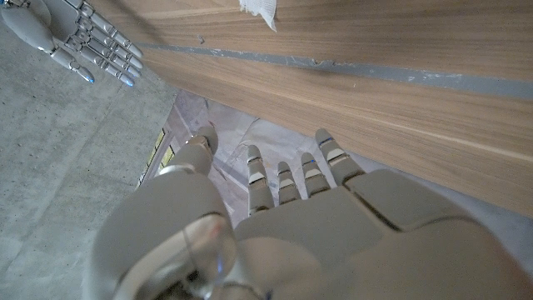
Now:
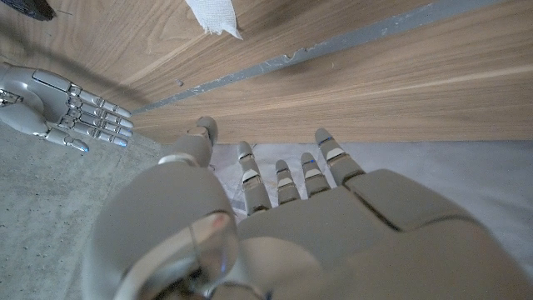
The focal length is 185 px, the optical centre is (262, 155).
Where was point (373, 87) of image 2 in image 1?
[383, 118]
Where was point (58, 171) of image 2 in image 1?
[57, 79]
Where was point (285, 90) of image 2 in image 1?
[302, 87]
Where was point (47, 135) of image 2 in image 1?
[52, 53]
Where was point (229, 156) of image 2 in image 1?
[231, 119]
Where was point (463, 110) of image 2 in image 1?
[453, 165]
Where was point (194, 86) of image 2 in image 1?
[214, 48]
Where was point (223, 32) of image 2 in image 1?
[259, 15]
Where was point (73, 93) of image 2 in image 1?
[85, 13]
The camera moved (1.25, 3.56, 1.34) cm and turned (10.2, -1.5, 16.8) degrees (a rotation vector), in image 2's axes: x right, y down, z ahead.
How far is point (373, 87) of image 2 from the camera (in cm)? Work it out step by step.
Same point in image 1: (383, 118)
Lens distortion: small, but non-square pixels can throw off triangulation
Estimated depth: about 26.2 cm
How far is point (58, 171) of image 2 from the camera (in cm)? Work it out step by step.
Same point in image 1: (57, 79)
Lens distortion: small, but non-square pixels can throw off triangulation
Estimated depth: about 66.3 cm
